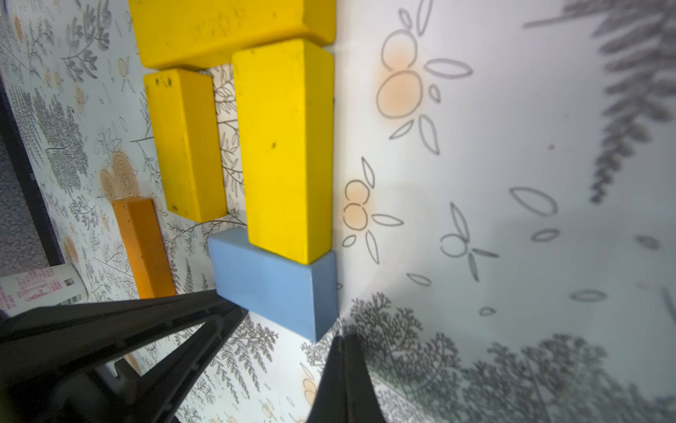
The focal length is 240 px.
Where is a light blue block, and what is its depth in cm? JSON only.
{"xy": [287, 291], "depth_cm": 8.5}
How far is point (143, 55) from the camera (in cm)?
10.0
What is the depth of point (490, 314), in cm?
6.7
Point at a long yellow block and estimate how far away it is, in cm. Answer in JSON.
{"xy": [282, 72], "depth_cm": 6.6}
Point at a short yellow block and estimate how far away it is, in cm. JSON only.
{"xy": [188, 34], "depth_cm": 8.3}
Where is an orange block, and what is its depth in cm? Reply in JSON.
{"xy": [135, 210], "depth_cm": 15.5}
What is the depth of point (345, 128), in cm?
7.6
